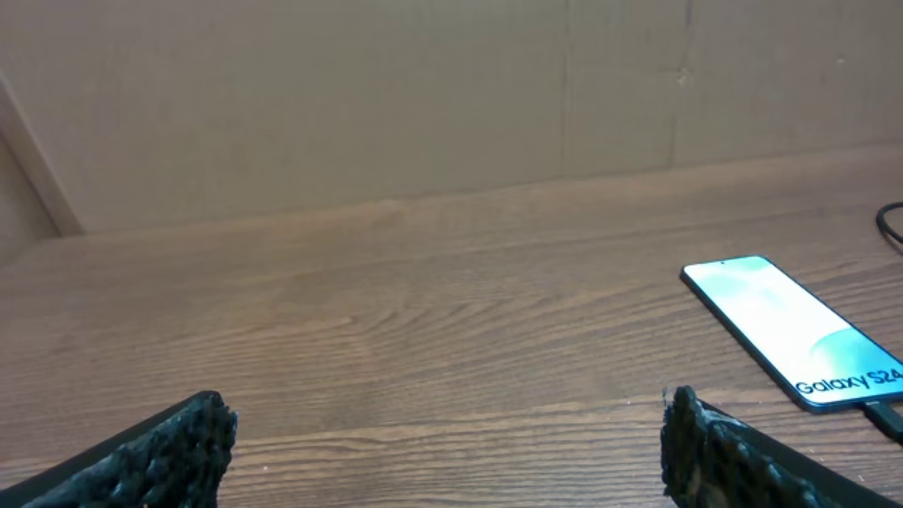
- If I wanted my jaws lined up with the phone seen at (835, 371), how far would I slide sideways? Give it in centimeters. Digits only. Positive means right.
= 24.2
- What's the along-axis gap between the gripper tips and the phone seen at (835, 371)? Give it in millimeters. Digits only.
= 155
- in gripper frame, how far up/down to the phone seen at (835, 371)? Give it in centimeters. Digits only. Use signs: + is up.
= -12.0
